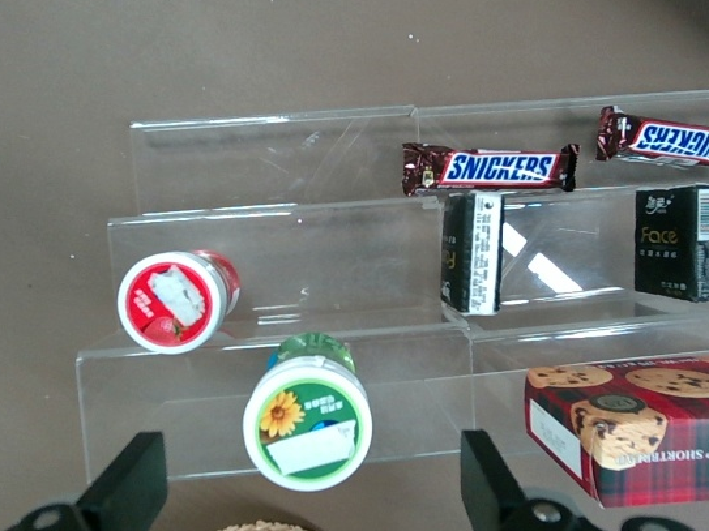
The green gum — how far ahead of the fingertips along the approach axis?
0.055 metres from the fingertips.
Align with the red bottle: left or right?
Easy: left.
Is the green gum within 0.035 metres of the gripper's line of approach? Reply YES or NO.
YES
What's the vertical misalignment between the gripper heading and the red bottle, seen in the wrist cam?
A correction of 0.018 metres up.
